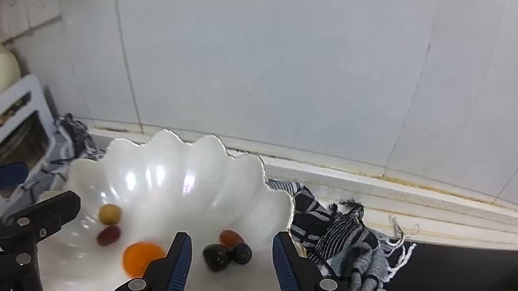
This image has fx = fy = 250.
If the fingers spread to 0.01 m, is the dark fruit located at (216, 255) too wide for them? Answer: Yep.
Which horizontal direction must the orange located at (139, 255) itself travel to be centred in the picture? Answer: right
